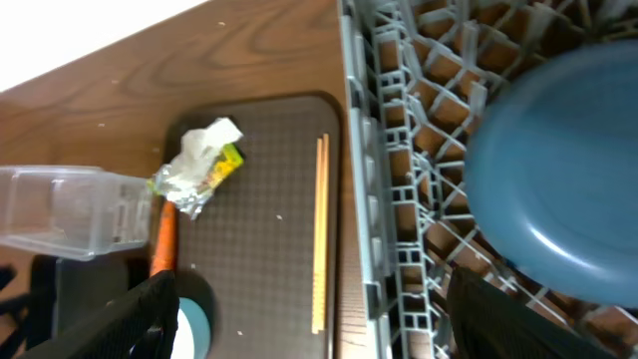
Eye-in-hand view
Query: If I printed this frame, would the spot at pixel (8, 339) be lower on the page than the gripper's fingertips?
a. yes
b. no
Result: a. yes
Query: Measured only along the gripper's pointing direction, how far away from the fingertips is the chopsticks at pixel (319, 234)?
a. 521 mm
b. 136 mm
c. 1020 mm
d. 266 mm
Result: d. 266 mm
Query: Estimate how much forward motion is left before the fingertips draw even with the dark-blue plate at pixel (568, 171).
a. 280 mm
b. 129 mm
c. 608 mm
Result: b. 129 mm
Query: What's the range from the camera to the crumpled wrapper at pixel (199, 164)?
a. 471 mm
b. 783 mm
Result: a. 471 mm
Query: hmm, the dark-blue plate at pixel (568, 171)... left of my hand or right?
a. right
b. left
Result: a. right
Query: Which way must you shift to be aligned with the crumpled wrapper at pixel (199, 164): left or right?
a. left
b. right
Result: a. left
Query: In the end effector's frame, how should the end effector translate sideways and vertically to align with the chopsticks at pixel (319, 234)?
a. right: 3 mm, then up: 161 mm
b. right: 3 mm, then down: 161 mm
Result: b. right: 3 mm, then down: 161 mm
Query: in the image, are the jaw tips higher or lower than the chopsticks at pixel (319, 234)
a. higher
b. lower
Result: b. lower
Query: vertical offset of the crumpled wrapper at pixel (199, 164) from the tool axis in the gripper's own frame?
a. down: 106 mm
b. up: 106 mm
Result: a. down: 106 mm
